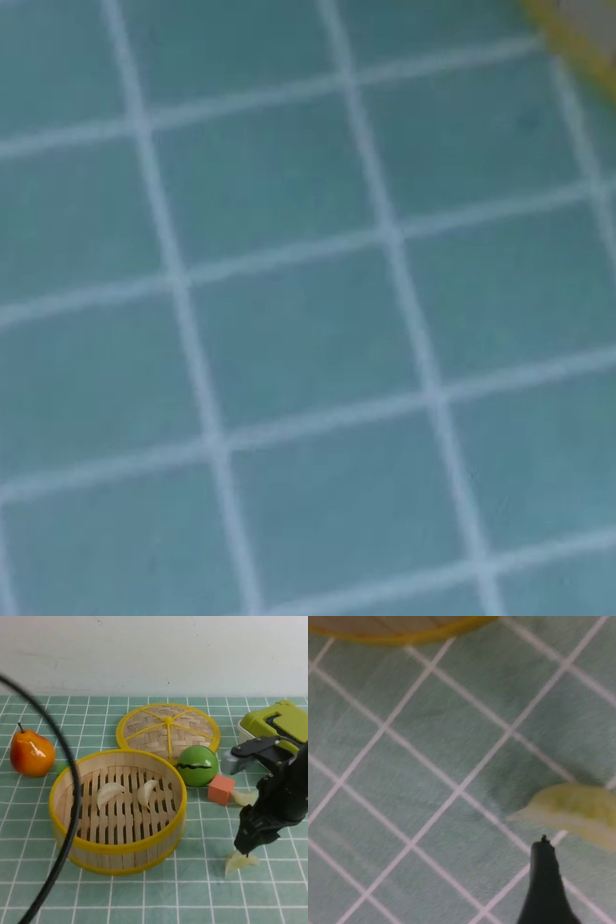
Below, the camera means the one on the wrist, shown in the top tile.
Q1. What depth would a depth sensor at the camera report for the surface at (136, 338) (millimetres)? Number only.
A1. 391

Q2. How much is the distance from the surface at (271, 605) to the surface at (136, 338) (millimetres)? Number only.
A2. 67

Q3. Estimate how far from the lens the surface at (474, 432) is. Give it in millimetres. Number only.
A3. 381

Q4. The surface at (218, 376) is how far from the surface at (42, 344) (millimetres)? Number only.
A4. 39

